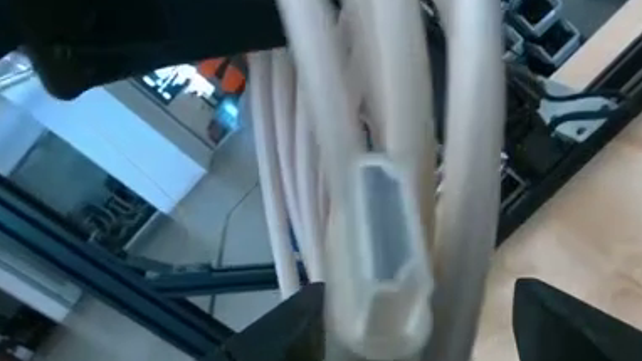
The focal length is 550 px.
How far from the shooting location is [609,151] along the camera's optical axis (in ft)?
1.632

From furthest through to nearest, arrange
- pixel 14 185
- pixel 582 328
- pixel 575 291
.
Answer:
pixel 14 185, pixel 575 291, pixel 582 328

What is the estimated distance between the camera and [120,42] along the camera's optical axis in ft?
0.550

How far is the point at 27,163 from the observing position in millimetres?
5011

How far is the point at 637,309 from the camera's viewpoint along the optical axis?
0.364m

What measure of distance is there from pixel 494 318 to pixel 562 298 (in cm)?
41.1

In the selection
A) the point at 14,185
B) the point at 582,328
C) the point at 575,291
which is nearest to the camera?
the point at 582,328

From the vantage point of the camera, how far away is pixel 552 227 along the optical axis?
49.1cm

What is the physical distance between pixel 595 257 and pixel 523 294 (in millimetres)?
382

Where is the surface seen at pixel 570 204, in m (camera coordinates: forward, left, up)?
(0.493, -0.237, -0.022)

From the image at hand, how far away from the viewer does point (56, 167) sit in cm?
509.1

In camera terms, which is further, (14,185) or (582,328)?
(14,185)

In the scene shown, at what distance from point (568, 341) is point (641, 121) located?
1.642 feet

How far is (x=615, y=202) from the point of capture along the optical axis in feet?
1.474

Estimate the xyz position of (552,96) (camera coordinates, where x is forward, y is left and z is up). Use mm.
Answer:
(553, -243, 88)

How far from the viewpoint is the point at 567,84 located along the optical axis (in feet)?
2.045

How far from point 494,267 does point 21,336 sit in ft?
18.144

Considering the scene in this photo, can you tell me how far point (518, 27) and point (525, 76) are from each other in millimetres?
1746

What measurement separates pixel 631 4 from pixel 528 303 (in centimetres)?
68.3

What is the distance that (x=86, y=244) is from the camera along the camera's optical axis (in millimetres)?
498

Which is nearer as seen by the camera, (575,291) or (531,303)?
(531,303)

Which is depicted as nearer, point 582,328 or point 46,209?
point 582,328

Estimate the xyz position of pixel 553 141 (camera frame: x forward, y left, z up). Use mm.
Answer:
(513, -228, 38)
